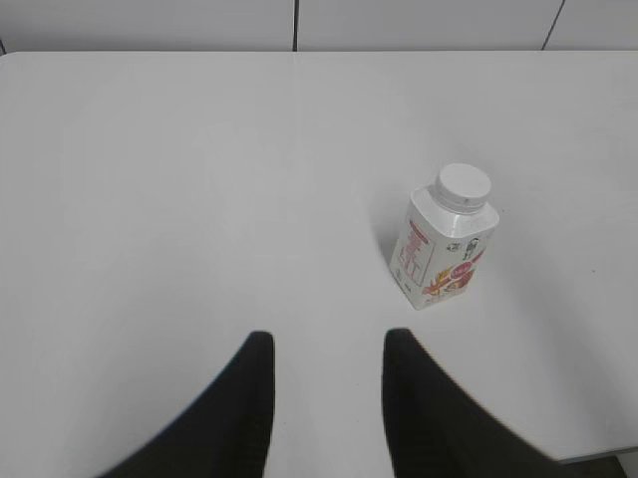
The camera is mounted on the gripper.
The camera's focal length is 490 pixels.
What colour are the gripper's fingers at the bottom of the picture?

Black

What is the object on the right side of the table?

A small plastic drink bottle

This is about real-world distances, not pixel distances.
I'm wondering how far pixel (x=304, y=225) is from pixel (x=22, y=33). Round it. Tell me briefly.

It's about 50 cm.

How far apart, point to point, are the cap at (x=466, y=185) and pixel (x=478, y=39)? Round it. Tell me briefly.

Somewhere around 48 cm.

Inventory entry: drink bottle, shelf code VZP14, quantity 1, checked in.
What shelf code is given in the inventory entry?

VZP14

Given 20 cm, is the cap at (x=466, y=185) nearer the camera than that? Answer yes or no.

no

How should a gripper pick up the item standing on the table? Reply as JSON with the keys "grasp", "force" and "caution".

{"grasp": "close the fingers on two opposite flat sides of the body", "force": "gentle but firm", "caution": "keep it upright and avoid squeezing hard enough to dent the plastic"}

